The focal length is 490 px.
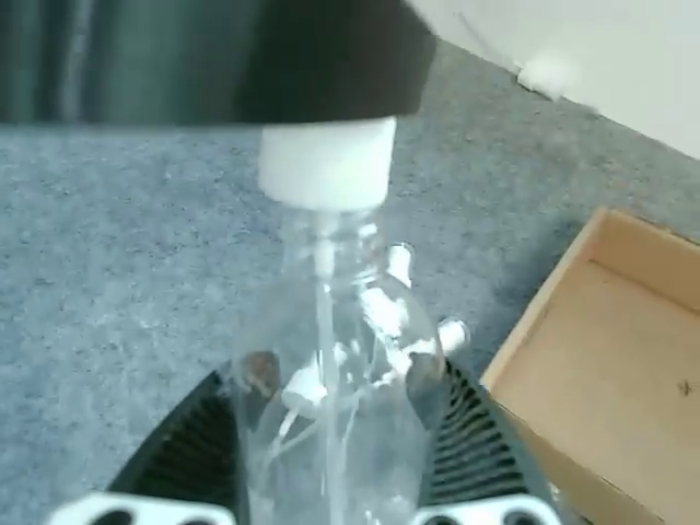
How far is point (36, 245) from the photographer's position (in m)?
0.317

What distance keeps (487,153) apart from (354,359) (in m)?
0.337

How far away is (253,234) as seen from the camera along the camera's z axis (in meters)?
0.331

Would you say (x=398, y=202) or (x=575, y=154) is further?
(x=575, y=154)

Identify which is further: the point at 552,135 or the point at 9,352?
the point at 552,135

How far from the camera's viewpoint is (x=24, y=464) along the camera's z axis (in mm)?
224

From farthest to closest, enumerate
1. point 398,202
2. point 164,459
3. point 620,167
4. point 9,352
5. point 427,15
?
point 427,15 → point 620,167 → point 398,202 → point 9,352 → point 164,459

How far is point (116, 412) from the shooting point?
24.3cm

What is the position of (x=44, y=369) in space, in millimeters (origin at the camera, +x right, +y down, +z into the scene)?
(-166, 55, 258)

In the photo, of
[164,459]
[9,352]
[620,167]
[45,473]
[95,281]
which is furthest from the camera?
[620,167]

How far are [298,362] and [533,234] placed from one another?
0.906 feet

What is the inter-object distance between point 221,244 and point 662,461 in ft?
0.895

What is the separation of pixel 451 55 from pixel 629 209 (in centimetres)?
26.0

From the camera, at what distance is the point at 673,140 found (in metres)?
0.400

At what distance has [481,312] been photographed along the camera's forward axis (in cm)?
29.3

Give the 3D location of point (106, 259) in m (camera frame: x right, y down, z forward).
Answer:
(-0.161, -0.002, 0.311)

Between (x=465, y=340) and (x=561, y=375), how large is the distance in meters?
0.053

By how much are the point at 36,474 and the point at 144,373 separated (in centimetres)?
6.2

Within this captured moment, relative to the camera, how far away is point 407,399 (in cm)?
10.7

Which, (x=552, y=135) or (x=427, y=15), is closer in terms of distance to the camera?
(x=552, y=135)

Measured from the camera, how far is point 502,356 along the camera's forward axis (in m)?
0.226

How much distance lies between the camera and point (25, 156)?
380 mm

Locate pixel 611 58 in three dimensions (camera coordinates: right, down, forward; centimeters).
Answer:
(20.5, -16.8, 40.7)
